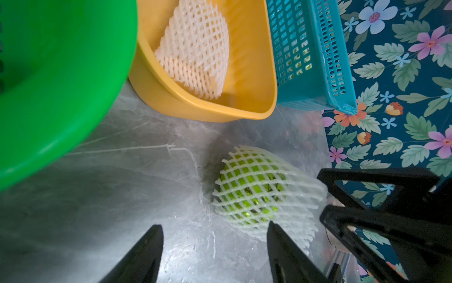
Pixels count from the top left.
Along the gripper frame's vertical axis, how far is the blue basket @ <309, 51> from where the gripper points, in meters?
0.094 up
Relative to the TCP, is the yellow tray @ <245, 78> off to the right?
yep
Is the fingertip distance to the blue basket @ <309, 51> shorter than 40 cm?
yep
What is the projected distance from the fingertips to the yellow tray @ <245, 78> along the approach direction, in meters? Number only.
0.160
